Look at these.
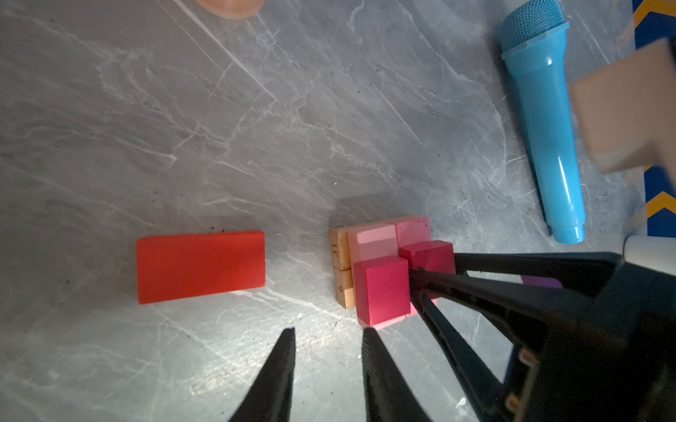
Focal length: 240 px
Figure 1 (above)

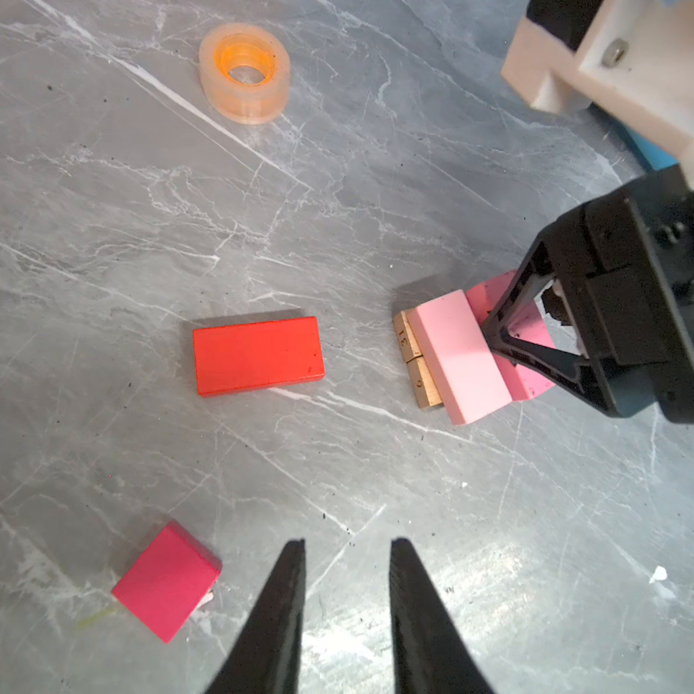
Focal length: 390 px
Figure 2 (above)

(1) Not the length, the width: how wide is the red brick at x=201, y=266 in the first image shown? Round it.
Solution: Approx. 3 cm.
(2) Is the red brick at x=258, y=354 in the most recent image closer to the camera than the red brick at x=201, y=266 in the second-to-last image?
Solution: No.
